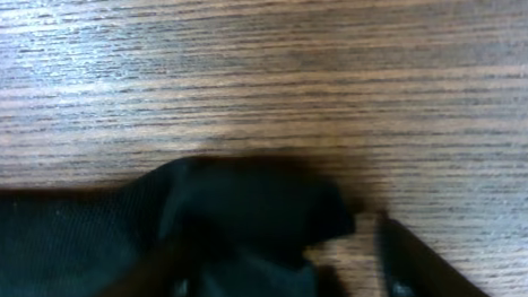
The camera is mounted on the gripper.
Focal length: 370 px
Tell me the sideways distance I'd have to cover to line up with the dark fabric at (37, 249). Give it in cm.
7.2 cm left
